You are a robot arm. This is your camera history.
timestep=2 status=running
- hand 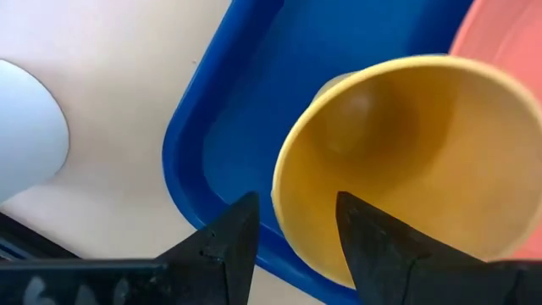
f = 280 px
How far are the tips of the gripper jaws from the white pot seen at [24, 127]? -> About 20.7 cm
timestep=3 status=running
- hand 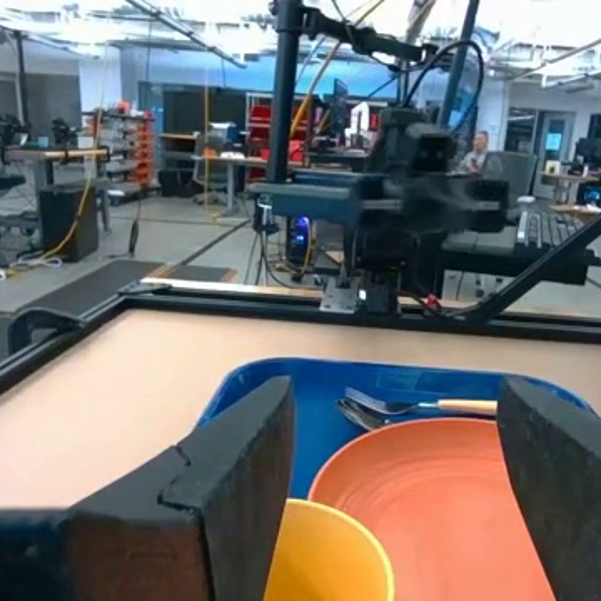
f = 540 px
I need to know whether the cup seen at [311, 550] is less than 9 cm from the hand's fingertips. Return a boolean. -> False
